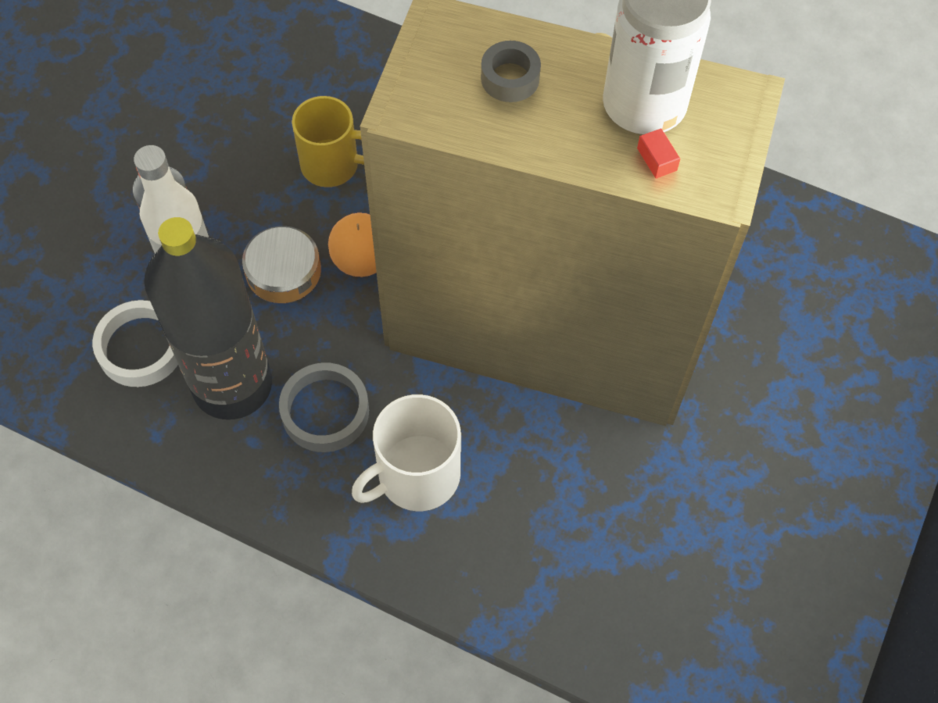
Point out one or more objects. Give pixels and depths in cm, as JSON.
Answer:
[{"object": "bottle", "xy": [208, 321], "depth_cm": 117.5}, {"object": "block", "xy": [658, 153], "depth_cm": 102.0}]

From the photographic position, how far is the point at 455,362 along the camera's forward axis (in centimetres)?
138.7

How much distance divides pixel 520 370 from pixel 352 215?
0.260 meters

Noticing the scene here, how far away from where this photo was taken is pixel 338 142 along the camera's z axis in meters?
1.435

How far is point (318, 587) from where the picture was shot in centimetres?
210.7

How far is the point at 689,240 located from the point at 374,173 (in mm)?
275

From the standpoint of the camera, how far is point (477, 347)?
4.399 ft

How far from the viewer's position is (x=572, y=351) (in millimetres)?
1283

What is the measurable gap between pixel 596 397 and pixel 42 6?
0.875 metres

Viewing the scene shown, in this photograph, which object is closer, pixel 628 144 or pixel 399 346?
pixel 628 144

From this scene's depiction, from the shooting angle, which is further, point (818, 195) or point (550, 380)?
point (818, 195)

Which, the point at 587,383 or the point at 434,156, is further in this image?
the point at 587,383

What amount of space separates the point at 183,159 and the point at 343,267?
26.4 cm

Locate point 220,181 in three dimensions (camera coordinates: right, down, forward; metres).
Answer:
(-0.293, -0.200, 1.506)

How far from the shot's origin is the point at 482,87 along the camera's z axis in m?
1.071

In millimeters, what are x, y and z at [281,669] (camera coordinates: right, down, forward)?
(-301, 510, 2047)

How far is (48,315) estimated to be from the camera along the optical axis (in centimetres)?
142.5

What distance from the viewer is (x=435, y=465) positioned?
1.345 metres
